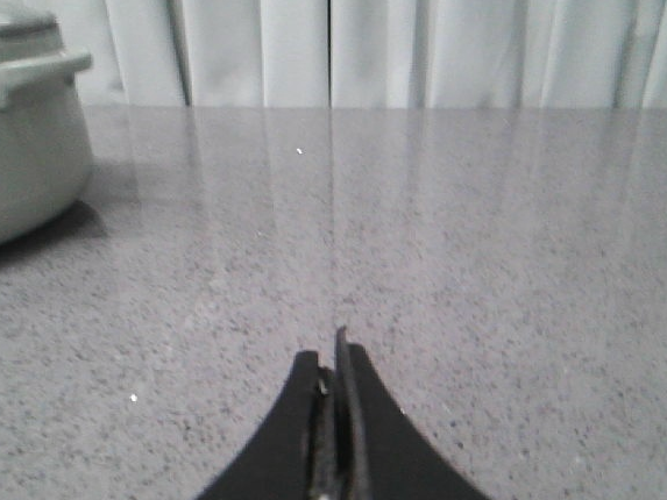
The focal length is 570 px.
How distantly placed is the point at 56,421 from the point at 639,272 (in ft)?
1.043

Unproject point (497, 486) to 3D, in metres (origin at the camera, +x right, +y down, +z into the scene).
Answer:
(0.058, 0.083, 0.207)

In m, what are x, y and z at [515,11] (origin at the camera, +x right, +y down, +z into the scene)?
(0.215, -0.284, 0.683)

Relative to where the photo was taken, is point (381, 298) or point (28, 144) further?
point (28, 144)

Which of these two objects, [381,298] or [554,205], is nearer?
[381,298]

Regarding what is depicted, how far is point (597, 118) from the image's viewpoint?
2.218ft

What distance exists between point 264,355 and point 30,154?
0.690 feet

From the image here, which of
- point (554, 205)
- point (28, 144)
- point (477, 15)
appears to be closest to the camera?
point (28, 144)

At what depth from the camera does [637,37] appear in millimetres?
686

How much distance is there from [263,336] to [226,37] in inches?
22.02

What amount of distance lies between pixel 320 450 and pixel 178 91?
763 mm

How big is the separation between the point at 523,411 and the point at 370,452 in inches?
7.21

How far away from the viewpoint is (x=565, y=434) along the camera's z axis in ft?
0.750

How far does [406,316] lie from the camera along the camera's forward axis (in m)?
0.304

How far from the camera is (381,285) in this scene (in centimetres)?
33.5

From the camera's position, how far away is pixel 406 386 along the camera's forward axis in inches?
10.03

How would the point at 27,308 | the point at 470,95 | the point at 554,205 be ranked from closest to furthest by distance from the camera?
the point at 27,308
the point at 554,205
the point at 470,95

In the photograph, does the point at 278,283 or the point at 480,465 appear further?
the point at 278,283

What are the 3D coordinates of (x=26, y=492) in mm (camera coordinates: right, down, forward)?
(-110, 87, 207)

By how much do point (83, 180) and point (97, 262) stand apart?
8.6cm

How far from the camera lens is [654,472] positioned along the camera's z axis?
0.693ft

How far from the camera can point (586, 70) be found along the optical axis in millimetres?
704

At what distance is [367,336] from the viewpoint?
288 millimetres
